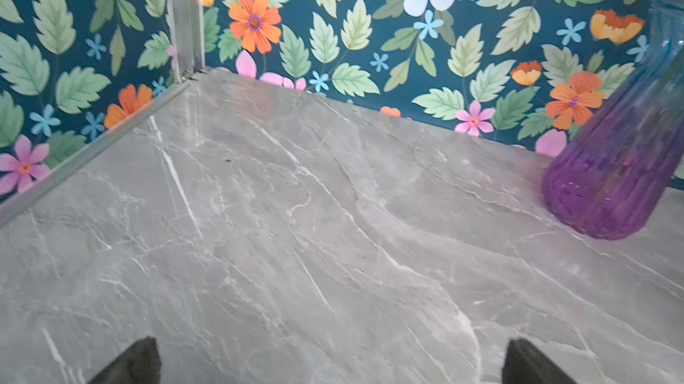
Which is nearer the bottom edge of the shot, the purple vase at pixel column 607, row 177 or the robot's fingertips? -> The robot's fingertips.
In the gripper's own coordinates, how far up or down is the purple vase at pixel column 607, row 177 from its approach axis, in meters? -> Down: 0.093 m.
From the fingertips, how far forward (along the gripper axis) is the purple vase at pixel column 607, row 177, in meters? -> 0.254 m.
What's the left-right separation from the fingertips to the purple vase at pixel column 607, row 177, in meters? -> Right: 0.286 m.
